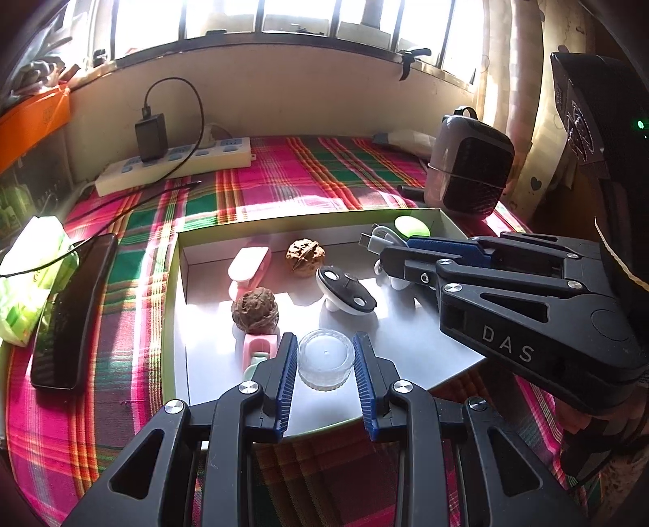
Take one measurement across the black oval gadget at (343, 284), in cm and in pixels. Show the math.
Physical size ≈ 4.5 cm
Endpoints: (321, 266), (373, 310)
Size in the image = √((373 - 321)² + (310 - 266)²) = 68 px
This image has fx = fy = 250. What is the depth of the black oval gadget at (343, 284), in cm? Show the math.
Depth = focal length · physical size / size in the image = 250 · 4.5 / 68 = 16.5 cm
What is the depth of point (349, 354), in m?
0.11
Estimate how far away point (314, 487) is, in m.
0.10
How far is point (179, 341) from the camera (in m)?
0.13
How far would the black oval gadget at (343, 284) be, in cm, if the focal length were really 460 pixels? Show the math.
Depth = focal length · physical size / size in the image = 460 · 4.5 / 68 = 30.4 cm
